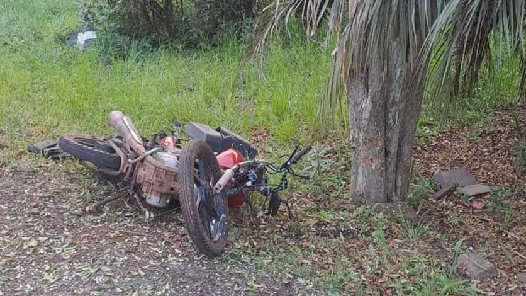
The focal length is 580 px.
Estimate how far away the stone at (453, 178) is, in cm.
377.0
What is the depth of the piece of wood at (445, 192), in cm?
358.8
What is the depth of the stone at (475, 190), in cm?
363.9
